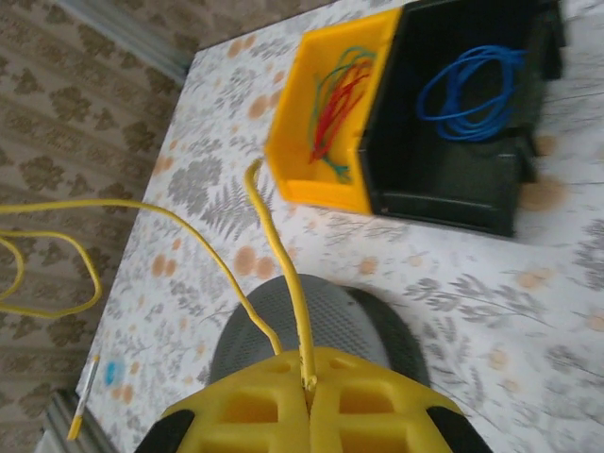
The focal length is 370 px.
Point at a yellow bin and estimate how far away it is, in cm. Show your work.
Pixel: (307, 183)
Edges: (314, 204), (341, 25)
Apparent size = sqrt((341 - 314)^2 + (204 - 25)^2) = 181 px
Physical size ≈ 18.1 cm
Distance from the camera = focal length * physical size / apparent size = 370 * 18.1 / 181 = 37.0 cm
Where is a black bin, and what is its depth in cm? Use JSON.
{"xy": [425, 176], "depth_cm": 34.2}
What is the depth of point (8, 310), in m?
0.67
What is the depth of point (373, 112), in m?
0.31
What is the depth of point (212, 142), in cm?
61.6
